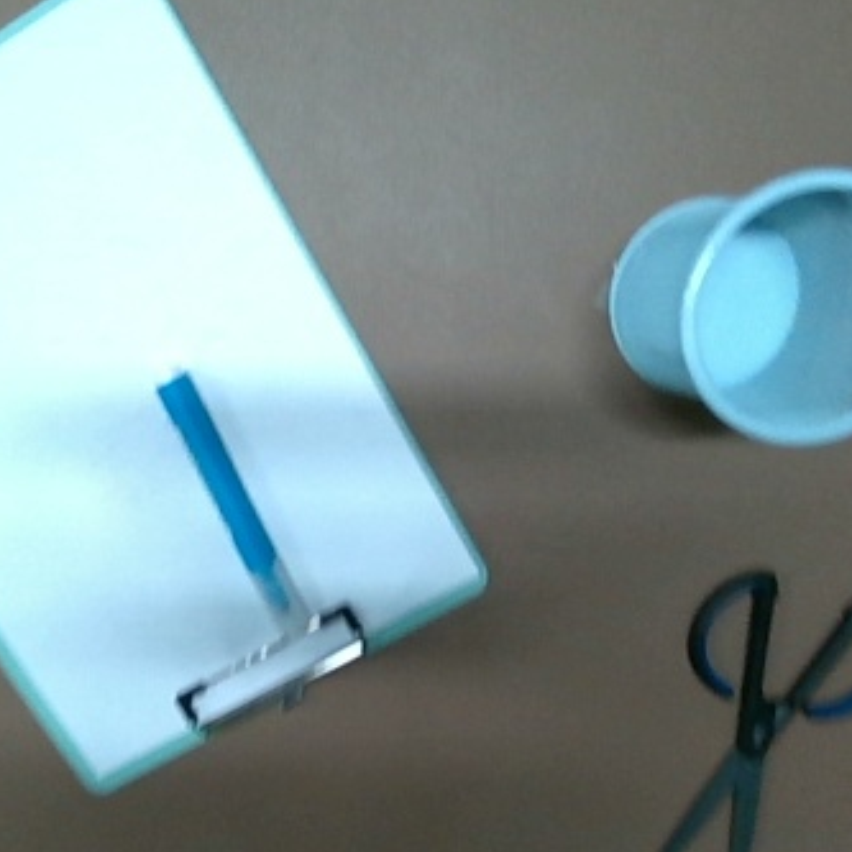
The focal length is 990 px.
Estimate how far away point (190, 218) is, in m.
0.419
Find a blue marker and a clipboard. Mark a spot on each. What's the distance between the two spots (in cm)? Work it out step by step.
Blue marker: pixel (182, 402), depth: about 42.6 cm
Clipboard: pixel (57, 231), depth: about 42.2 cm
Difference in the image plane: about 9.0 cm
Depth difference = 42.6 - 42.2 = 0.4 cm
Straight-line distance = sqrt(difference in the image plane^2 + depth difference^2) = sqrt(9.0^2 + 0.4^2) = 9.0 cm
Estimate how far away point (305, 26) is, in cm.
40.1
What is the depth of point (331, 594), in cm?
46.1
